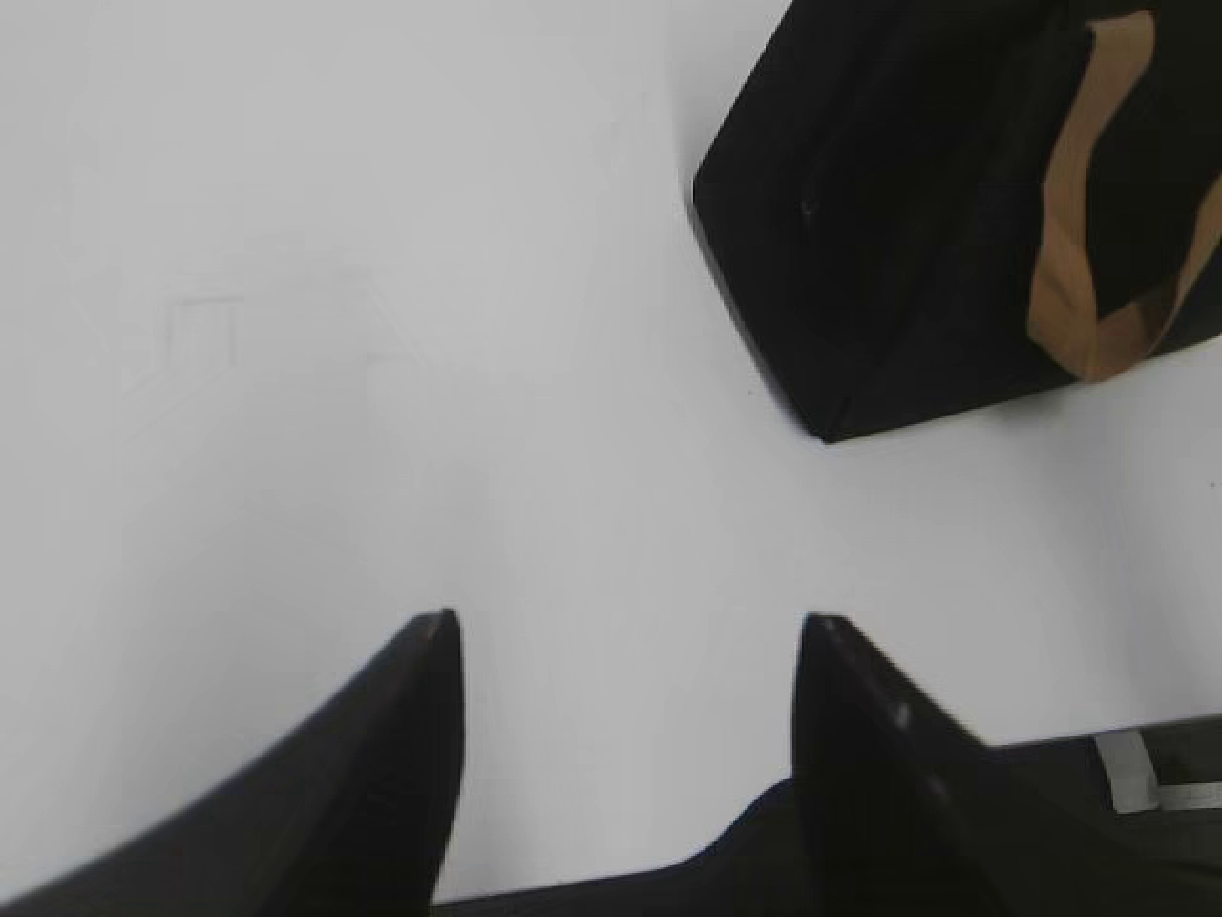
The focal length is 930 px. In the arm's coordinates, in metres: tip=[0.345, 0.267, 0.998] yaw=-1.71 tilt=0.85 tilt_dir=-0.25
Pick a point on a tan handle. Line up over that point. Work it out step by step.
Tan handle: pixel (1079, 287)
Going straight down, the gripper lands at: (537, 840)
Error right in the picture ≈ 0.214 m
Error up in the picture ≈ 0.213 m
Picture right, in the arm's axes = (cos(yaw), sin(yaw)) = (cos(-1.71), sin(-1.71)) = (-0.139, -0.990)
Picture up, in the arm's axes = (-sin(yaw), cos(yaw)) = (0.990, -0.139)
Move = error right * picture right + error up * picture up = 0.214 * (-0.139, -0.990) + 0.213 * (0.990, -0.139) = (0.181, -0.241) m
Target = tip + move = (0.345, 0.267) + (0.181, -0.241) = (0.526, 0.026) m
Length of the move = sqrt(0.181^2 + (-0.241)^2) = 0.301 m
Lined up to begin with (within 0.02 m)? 0.301 >= 0.02, so no
